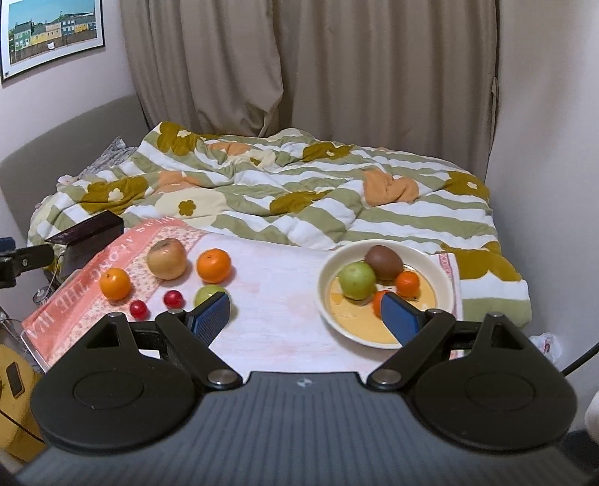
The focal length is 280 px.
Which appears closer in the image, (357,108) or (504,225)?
(504,225)

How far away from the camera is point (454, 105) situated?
3.889 ft

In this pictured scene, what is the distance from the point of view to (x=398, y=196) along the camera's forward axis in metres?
0.946

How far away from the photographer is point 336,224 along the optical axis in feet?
2.680

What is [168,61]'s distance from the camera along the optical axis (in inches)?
52.87

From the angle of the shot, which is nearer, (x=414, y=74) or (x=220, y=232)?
(x=220, y=232)

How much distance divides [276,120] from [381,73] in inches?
24.39

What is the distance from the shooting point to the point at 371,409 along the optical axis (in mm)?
46

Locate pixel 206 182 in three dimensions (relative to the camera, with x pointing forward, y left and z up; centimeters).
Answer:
(107.5, 38.9, 19.1)

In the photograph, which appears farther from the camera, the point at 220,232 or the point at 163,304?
the point at 220,232

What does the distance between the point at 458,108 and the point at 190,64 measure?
1.479 m

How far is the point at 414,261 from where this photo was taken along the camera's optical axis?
16.71 inches

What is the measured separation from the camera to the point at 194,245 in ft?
1.675

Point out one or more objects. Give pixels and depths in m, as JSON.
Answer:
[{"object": "tan apple", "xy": [167, 259], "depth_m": 0.407}, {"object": "brown kiwi", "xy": [384, 262], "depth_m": 0.399}, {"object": "green apple", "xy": [356, 279], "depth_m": 0.368}, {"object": "cream plate", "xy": [442, 273], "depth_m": 0.381}, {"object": "dark box", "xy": [86, 239], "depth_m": 0.855}, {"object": "striped flowered duvet", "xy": [300, 187], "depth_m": 1.022}]

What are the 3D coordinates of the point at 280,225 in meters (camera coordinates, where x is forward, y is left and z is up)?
(0.786, 0.064, 0.014)

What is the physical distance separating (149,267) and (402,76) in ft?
4.450

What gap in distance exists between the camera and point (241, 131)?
59.69 inches

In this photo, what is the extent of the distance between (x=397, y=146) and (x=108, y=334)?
1545 mm
